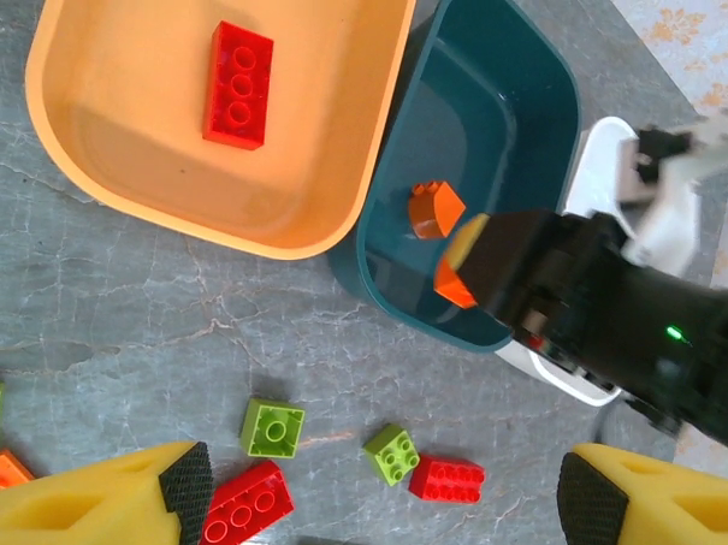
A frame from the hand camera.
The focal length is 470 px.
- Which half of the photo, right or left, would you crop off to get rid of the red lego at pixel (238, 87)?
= left
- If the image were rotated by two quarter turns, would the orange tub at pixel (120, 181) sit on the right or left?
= right
